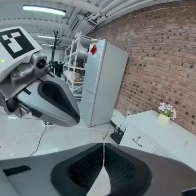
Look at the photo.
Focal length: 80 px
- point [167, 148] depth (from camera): 39 cm
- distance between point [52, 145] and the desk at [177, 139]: 154 cm
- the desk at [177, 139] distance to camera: 48 cm
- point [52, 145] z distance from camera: 105 cm
